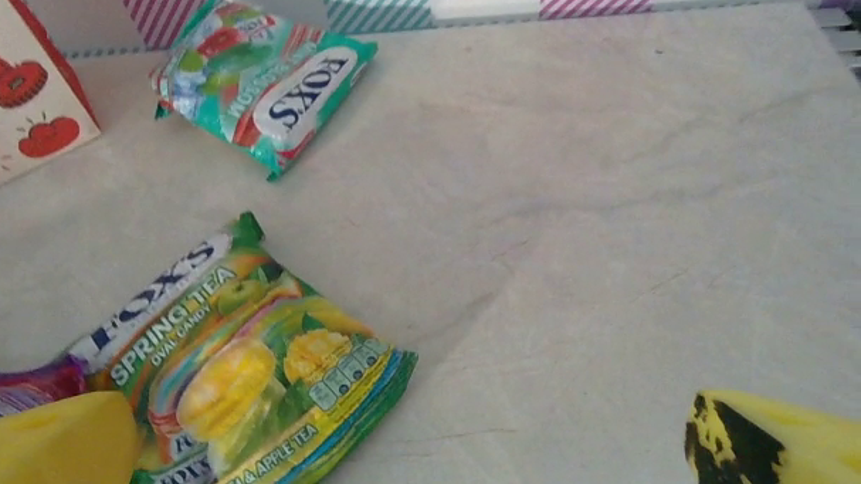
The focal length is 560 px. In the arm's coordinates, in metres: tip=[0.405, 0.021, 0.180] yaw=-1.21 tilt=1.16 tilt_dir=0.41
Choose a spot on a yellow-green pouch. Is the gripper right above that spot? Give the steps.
Yellow-green pouch: pixel (244, 400)
Spot straight below the gripper: below the image
Error right in the image ~ -0.084 m
Error up in the image ~ 0.058 m
Image right, in the arm's axes = (cos(yaw), sin(yaw)) = (cos(-1.21), sin(-1.21)) = (0.353, -0.936)
Image up, in the arm's axes = (-sin(yaw), cos(yaw)) = (0.936, 0.353)
Move = error right * image right + error up * image up = -0.084 * (0.353, -0.936) + 0.058 * (0.936, 0.353) = (0.025, 0.099) m
Goal = tip + move = (0.405, 0.021) + (0.025, 0.099) = (0.430, 0.120) m
Length of the move = sqrt(0.025**2 + 0.099**2) = 0.102 m
Lined up (within 0.02 m)? 0.102 >= 0.02, so no
